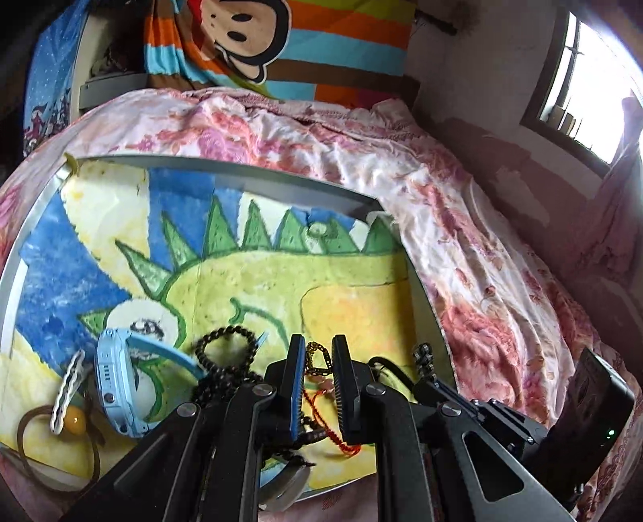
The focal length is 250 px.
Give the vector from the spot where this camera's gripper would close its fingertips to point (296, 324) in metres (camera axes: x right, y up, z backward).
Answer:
(-0.016, 0.001, -0.052)

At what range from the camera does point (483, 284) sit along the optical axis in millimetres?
346

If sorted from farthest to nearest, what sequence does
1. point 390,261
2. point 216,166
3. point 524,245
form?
point 524,245
point 390,261
point 216,166

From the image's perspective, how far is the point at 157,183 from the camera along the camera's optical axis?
17.9cm

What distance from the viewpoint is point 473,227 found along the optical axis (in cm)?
61.1

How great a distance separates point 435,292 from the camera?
0.281 m

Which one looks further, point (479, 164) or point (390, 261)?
point (479, 164)

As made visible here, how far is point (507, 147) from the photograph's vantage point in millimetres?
798

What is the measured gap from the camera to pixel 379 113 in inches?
43.78

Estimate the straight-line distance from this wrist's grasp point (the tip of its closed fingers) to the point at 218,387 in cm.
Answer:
5.7

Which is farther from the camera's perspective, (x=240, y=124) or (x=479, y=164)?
(x=479, y=164)

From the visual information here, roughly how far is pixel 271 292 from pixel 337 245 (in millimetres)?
86

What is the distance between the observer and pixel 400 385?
0.186 metres

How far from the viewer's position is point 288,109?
917 mm

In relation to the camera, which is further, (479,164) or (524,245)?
(479,164)

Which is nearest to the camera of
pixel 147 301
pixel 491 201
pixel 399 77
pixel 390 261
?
pixel 147 301

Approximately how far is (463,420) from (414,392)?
0.111m

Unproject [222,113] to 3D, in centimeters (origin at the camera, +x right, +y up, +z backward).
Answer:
(-18.5, 32.6, -37.6)

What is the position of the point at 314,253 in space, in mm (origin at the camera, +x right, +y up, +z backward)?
(-3, 24, -228)

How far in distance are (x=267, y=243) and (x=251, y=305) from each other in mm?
62

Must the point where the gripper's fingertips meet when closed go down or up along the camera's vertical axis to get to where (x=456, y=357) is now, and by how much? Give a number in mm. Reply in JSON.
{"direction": "down", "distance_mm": 50}

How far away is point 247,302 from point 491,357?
0.860ft

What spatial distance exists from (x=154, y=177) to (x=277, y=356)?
191 millimetres

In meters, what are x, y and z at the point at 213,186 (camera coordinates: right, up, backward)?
(-0.095, 0.085, -0.201)

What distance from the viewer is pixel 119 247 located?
0.480ft

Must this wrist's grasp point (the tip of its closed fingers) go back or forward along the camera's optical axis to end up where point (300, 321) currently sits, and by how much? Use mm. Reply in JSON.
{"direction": "forward", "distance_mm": 55}

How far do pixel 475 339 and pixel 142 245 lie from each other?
342 mm
